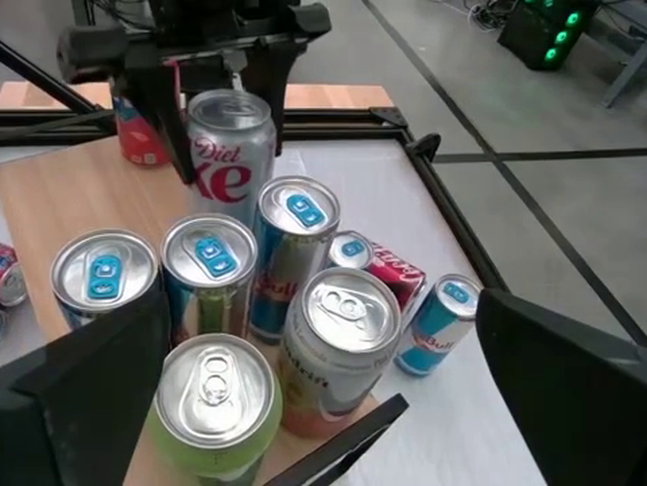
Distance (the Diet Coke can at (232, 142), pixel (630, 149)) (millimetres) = 3307
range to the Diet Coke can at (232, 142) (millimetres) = 270
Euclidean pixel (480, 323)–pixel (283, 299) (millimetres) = 187
